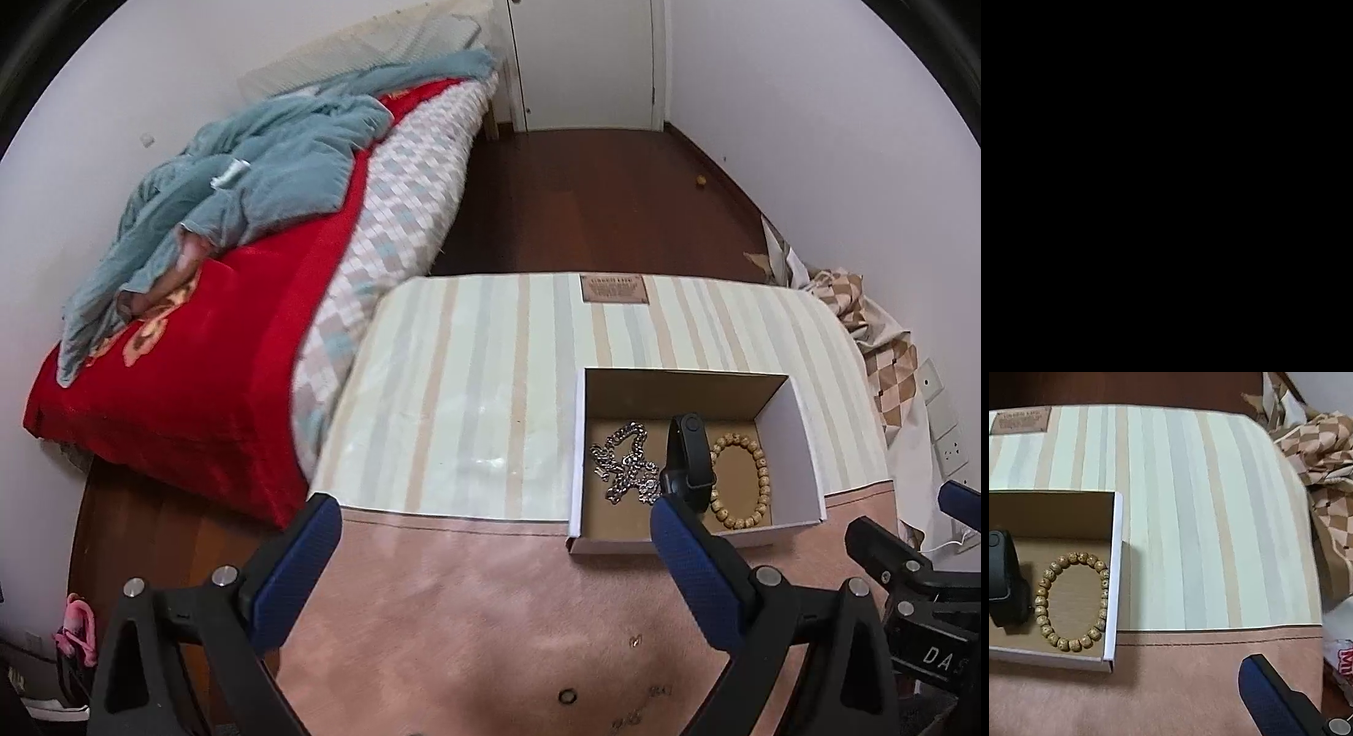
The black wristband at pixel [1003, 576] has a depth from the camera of twenty-one centimetres.
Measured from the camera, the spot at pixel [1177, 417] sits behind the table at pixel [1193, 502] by five centimetres.
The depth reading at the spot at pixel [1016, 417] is thirty-five centimetres.
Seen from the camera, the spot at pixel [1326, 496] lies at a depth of seventy-three centimetres.
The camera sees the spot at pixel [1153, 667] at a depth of twenty-five centimetres.
